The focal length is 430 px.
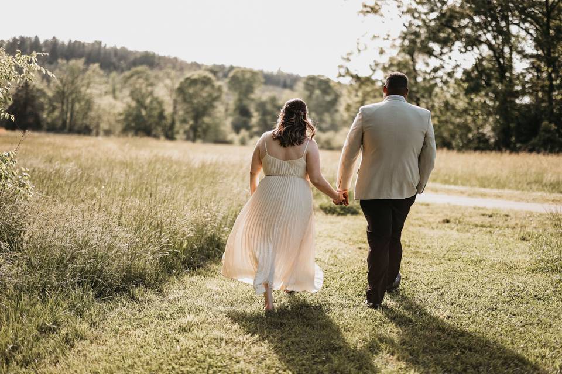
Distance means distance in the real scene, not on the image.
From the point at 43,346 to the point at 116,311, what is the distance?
32.0 inches

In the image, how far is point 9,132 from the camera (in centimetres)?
1312

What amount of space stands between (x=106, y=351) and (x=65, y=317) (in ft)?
2.38

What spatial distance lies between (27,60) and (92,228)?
2.00 metres

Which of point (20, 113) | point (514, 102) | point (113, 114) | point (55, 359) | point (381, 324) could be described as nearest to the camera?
point (55, 359)

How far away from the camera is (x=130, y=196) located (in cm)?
706

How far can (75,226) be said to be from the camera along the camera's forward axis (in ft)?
16.6

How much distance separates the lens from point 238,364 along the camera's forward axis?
331 centimetres

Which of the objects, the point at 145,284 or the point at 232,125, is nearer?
the point at 145,284

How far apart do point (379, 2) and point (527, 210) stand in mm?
19981

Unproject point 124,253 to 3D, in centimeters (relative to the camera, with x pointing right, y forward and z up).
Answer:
(-186, 512, -80)

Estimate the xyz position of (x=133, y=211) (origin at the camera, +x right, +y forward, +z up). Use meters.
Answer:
(-2.07, 6.02, -0.35)

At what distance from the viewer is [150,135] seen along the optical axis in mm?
54156

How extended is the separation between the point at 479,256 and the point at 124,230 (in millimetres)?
5169

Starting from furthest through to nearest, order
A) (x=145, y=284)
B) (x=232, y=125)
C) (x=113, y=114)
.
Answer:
(x=232, y=125)
(x=113, y=114)
(x=145, y=284)

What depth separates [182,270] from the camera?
5711 millimetres

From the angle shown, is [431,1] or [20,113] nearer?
[20,113]

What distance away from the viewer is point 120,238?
17.3ft

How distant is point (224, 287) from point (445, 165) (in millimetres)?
14156

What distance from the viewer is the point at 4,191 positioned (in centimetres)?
554

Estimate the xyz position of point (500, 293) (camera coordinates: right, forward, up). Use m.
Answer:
(2.60, 5.09, -1.26)

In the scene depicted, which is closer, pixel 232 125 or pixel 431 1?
pixel 431 1

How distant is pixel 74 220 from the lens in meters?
5.23
